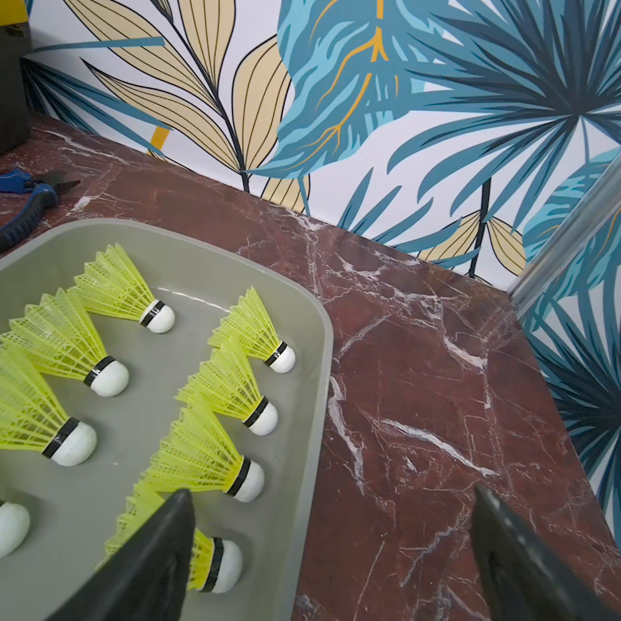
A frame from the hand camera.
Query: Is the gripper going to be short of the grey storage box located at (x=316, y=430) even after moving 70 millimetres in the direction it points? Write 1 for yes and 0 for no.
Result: 1
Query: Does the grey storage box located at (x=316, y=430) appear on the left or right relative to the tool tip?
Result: Left for the grey storage box located at (x=316, y=430).
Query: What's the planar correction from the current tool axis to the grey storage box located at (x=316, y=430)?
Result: It's 13 millimetres left and 97 millimetres down.
